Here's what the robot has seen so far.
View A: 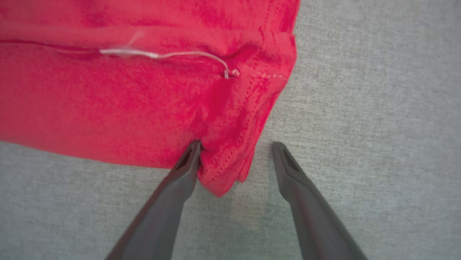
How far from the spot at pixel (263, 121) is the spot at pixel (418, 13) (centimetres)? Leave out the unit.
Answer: 12.9
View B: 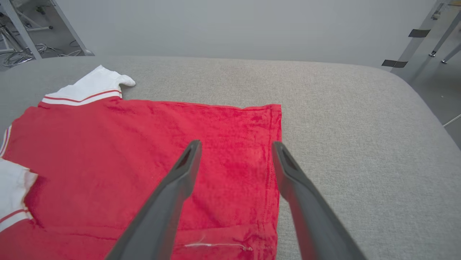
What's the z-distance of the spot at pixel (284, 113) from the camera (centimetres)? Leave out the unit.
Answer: 28.9
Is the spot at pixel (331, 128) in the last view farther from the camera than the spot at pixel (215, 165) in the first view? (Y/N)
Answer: Y
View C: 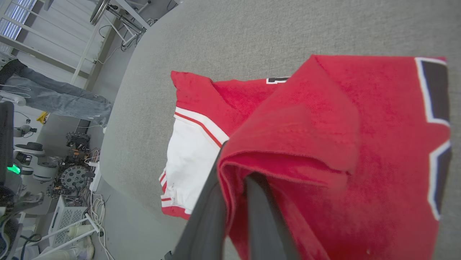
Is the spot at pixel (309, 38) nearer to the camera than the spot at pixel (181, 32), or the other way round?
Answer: spot at pixel (309, 38)
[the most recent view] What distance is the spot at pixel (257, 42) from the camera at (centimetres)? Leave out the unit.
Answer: 21.6
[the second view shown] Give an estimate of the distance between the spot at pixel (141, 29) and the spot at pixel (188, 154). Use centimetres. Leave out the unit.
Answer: 73.0
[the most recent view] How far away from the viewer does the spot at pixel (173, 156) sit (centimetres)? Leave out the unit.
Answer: 23.6
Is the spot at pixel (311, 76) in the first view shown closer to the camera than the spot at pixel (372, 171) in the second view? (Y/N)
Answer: Y
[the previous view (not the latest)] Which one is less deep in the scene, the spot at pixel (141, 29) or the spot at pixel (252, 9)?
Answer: spot at pixel (252, 9)
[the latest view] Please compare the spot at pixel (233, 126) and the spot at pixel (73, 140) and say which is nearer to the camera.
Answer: spot at pixel (233, 126)
